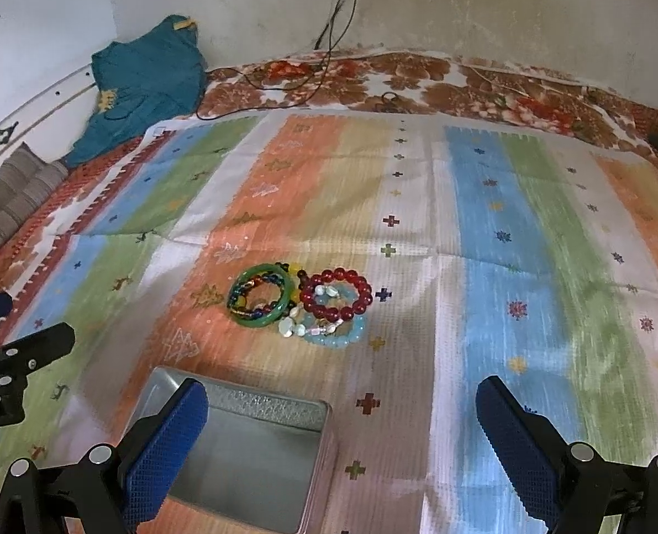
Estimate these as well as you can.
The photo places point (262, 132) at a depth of 0.625 m.
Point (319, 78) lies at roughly 0.807 m from the camera.
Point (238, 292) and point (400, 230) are 0.199 m apart.
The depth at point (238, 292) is 0.352 m.
